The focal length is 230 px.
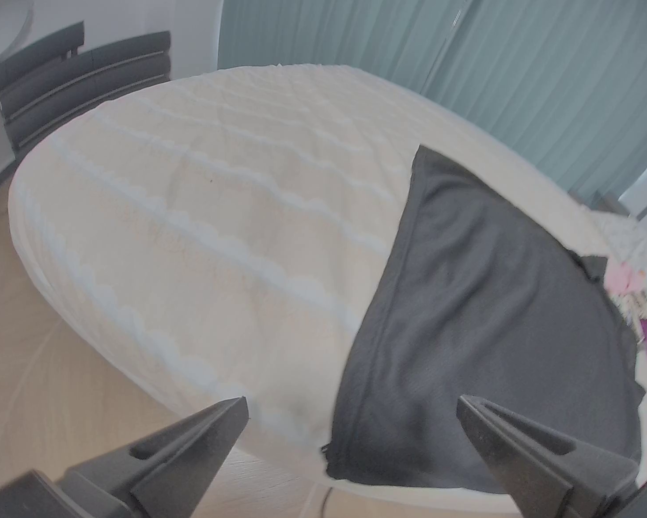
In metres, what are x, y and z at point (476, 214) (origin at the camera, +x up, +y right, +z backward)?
(0.066, 0.205, -0.272)

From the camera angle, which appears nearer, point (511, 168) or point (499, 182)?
point (499, 182)

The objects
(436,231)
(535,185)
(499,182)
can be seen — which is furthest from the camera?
(535,185)

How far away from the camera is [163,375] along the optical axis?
0.114 meters

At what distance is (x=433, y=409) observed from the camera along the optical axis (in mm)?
110

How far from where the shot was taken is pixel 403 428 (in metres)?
0.103

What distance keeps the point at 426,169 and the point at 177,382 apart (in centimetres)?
36.9

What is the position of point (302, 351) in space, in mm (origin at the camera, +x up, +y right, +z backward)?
(-52, -13, -124)

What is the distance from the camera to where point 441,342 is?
5.48 inches

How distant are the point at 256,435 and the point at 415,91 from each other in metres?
1.769

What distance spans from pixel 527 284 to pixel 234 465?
609 millimetres

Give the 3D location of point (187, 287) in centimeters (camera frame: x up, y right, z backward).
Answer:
(-1.6, -8.5, -13.3)

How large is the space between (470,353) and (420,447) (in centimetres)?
7.7

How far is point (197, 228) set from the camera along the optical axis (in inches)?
6.31

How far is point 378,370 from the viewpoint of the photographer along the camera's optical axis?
12.3cm

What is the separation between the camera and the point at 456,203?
0.889 ft

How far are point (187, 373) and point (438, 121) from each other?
86.2 centimetres

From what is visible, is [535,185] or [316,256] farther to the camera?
[535,185]

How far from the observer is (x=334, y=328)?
0.449 ft

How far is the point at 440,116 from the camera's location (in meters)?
0.725

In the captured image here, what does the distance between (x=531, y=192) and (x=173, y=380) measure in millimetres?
825

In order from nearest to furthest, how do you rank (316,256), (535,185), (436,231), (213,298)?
(213,298), (316,256), (436,231), (535,185)

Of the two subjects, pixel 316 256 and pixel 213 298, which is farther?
pixel 316 256
